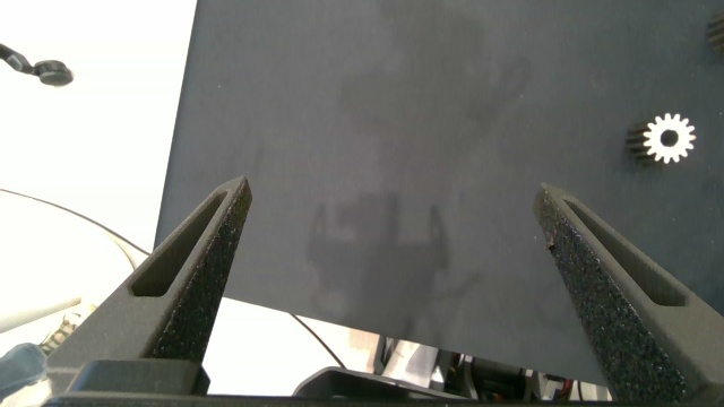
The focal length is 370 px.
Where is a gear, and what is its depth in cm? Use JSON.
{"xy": [660, 140], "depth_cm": 32.3}
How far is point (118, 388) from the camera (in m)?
0.057
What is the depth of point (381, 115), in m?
0.350
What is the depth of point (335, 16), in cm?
34.8
